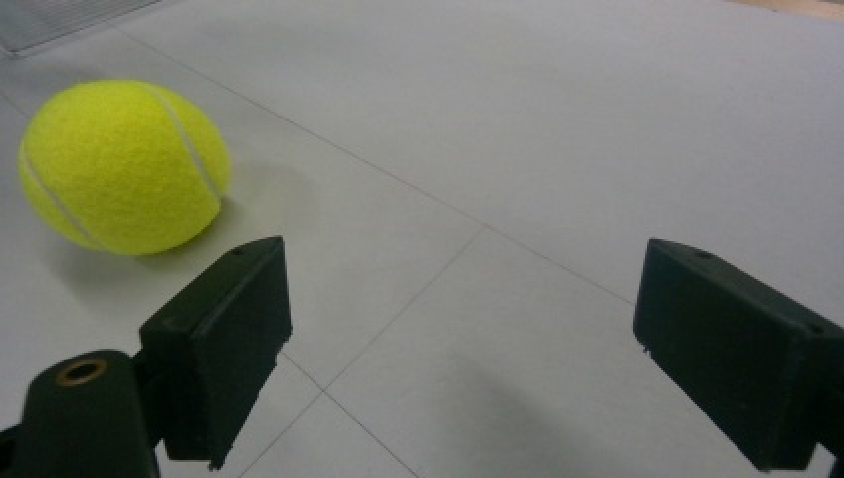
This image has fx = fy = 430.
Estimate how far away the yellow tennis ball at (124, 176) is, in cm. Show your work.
Real span ~ 6.2 cm
Edge pixels: (124, 80), (124, 253)
Apparent span = 253 - 80 = 173 px
Depth = focal length * real span / apparent span = 430 * 6.2 / 173 = 15.4 cm
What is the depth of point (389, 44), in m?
0.304
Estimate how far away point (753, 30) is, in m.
0.295
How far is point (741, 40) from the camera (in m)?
0.286
